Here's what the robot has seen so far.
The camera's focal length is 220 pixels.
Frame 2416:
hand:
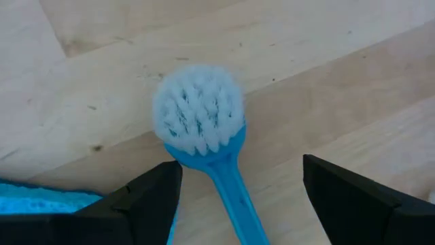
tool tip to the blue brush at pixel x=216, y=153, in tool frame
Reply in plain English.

In the end effector's own frame, reaching the blue brush at pixel x=216, y=153 takes a move of 11 millimeters to the left, 12 millimeters up and 13 millimeters back.

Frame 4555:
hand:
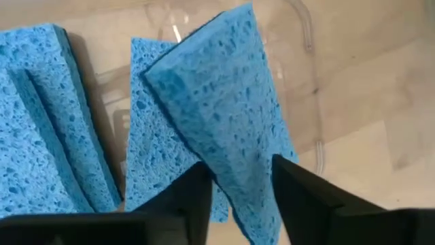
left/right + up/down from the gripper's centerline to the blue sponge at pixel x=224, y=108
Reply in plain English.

The in-plane displacement between the gripper axis and the blue sponge at pixel x=224, y=108 amounts to 8 millimeters to the left and 31 millimeters up.

